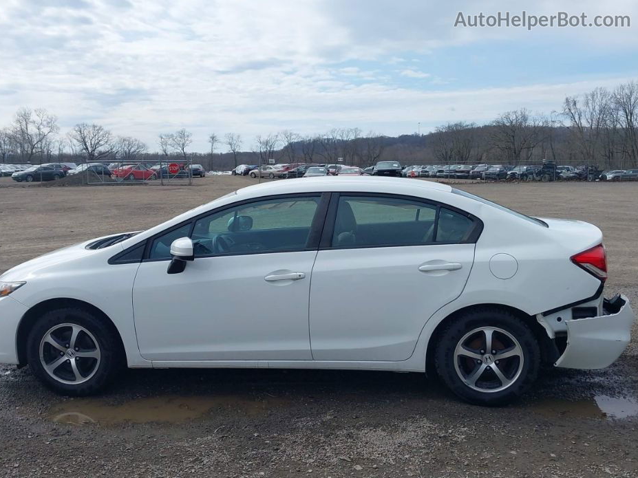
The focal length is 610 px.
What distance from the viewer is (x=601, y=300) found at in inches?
174

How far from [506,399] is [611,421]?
2.28ft

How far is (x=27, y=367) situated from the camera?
5.41 meters

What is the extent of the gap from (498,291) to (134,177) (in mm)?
46624

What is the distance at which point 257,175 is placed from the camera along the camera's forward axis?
213ft

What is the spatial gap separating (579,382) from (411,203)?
6.66 feet

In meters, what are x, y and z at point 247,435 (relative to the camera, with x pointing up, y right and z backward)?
(-1.30, -0.47, -4.00)

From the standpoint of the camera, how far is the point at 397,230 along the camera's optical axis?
4572 mm

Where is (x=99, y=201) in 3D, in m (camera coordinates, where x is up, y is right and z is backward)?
(1.74, -10.07, -27.71)

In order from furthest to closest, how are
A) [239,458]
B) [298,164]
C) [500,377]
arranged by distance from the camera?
[298,164]
[500,377]
[239,458]

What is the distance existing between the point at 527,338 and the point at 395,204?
4.44 ft

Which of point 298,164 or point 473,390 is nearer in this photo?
point 473,390

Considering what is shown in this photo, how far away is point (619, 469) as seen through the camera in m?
3.56

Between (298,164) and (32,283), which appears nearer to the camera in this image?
(32,283)

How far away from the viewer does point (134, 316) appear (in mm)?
4484

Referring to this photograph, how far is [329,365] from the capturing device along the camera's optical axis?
447cm

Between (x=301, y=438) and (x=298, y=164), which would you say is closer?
(x=301, y=438)

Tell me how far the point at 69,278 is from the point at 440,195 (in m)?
2.86

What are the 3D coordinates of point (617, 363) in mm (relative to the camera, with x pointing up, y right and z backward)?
(-1089, 2608, -5377)

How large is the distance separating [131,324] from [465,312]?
244 cm

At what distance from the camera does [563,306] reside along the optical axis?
4270mm

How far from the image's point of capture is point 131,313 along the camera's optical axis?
4.48 m

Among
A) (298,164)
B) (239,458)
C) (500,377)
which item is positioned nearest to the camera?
(239,458)
